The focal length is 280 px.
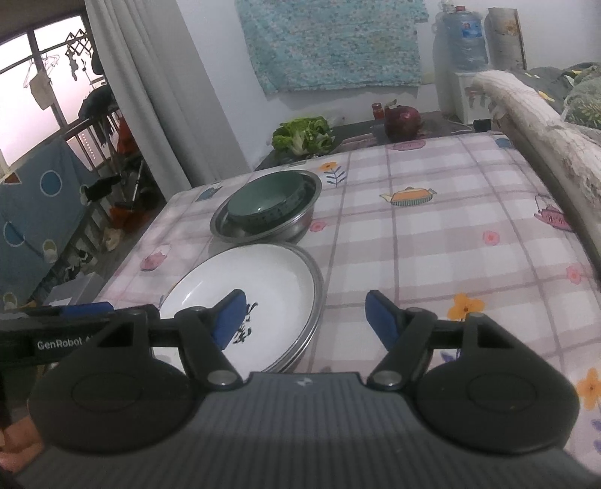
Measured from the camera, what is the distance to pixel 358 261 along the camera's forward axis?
31.0 centimetres

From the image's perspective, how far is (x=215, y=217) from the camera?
41.0 centimetres

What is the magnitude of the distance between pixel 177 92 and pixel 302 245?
174.9 centimetres

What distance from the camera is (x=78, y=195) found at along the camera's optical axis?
1.873 metres

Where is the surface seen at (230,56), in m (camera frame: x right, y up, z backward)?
(-0.539, 1.259, -1.722)

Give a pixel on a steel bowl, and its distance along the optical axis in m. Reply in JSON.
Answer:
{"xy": [296, 229], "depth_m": 0.362}

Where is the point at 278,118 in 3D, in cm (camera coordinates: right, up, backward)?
(-21.9, 92.7, -220.6)

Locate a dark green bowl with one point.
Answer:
(266, 201)

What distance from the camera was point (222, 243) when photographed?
0.433 m

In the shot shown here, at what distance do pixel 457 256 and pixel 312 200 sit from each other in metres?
0.186

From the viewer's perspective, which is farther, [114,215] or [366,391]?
[114,215]

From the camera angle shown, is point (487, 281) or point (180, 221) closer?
point (487, 281)

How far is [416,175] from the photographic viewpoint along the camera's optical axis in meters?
0.406

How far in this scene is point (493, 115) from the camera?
505 mm

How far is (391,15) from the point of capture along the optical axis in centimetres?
144.5

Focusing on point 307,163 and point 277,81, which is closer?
point 307,163

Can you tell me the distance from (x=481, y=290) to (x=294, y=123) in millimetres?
641

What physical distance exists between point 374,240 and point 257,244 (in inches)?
5.48

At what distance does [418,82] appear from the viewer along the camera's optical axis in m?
1.704
